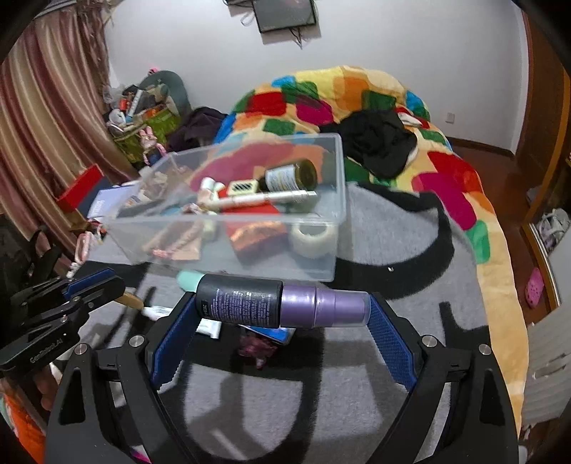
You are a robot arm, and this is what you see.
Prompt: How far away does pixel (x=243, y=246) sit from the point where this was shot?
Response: 16.9 cm, roughly.

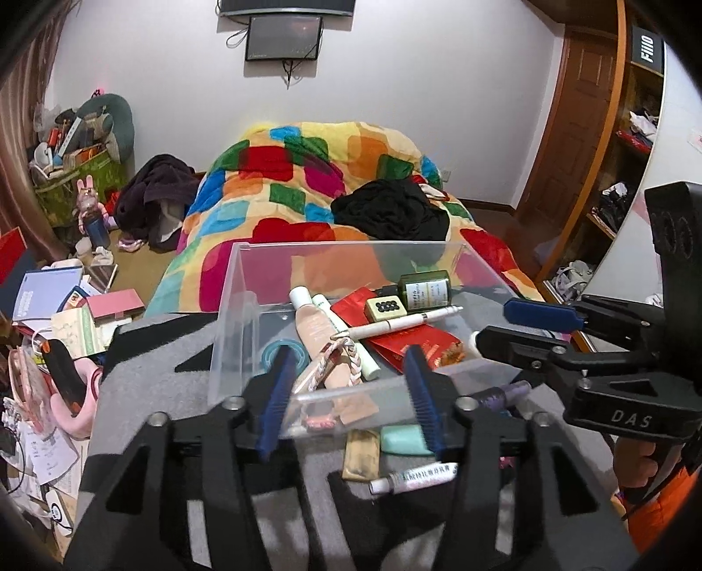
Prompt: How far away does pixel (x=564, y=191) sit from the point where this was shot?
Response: 149.6 cm, roughly.

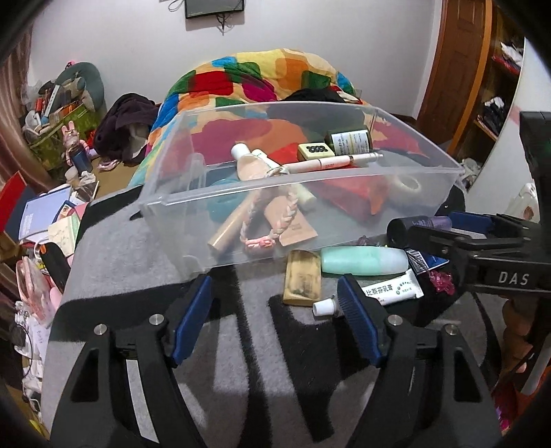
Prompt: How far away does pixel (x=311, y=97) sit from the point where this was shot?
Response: 62.2 cm, roughly.

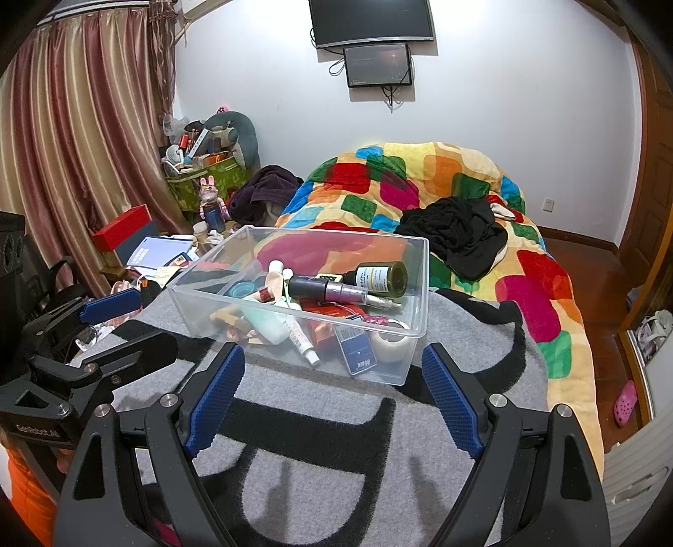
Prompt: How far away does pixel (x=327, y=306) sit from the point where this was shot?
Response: 28.2 cm, roughly.

